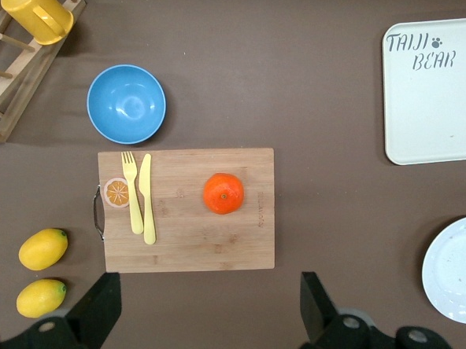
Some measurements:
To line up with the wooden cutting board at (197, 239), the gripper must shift left.
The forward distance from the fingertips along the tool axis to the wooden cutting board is 41 cm.
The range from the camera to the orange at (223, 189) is 52 cm.
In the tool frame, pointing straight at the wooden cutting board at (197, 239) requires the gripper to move down.
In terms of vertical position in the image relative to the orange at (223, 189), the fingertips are further down.
